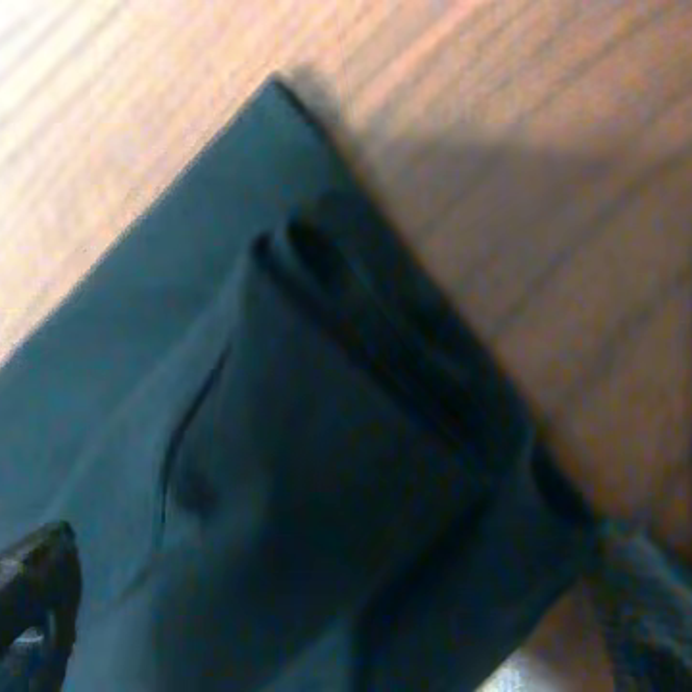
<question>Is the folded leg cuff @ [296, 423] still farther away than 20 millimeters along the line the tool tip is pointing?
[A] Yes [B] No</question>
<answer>[A]</answer>
